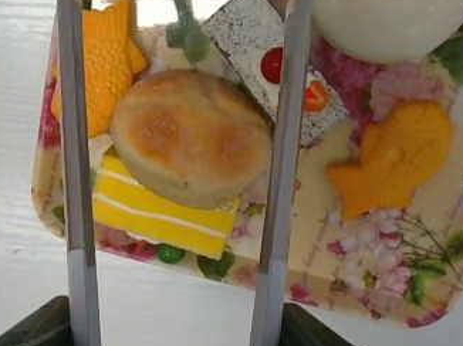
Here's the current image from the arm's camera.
Query: Is it accurate to tell a viewer of this photo that the round brown bun sits on the left side of the red cherry seen at (270, 64)?
Result: Yes.
Query: Suppose the image is rotated so its left edge becomes the top edge. Would the red cherry seen at (270, 64) be below or above the round brown bun?
Result: Below.
Query: Reading the image from its top edge downward, does the red cherry seen at (270, 64) come after the round brown bun?
Result: No.
